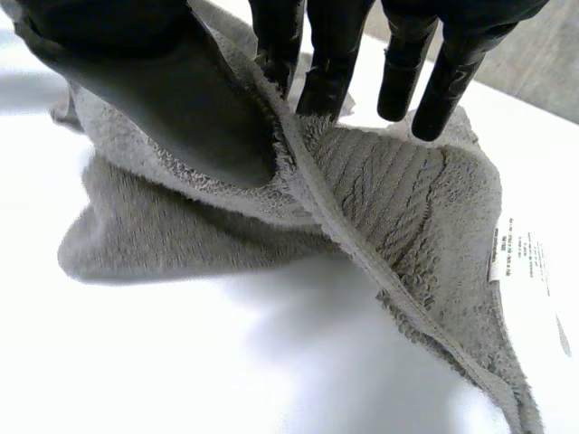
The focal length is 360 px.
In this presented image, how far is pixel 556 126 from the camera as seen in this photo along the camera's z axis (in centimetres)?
53.2

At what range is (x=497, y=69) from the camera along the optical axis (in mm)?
626

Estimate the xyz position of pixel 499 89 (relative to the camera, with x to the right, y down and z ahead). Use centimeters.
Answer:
(38.0, -22.1, 62.9)

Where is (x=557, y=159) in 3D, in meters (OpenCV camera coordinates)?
(0.347, -0.070, 0.452)

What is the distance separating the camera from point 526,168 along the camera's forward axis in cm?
42.0

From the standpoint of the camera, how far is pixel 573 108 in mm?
558

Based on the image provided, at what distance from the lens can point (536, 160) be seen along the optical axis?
1.445ft

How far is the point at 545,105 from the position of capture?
586 millimetres

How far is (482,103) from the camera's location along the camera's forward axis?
1.859ft

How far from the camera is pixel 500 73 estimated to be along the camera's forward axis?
2.043ft

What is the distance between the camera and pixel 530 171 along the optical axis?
41.5 centimetres

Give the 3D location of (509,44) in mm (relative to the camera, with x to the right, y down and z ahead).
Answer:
(379, -288, 599)
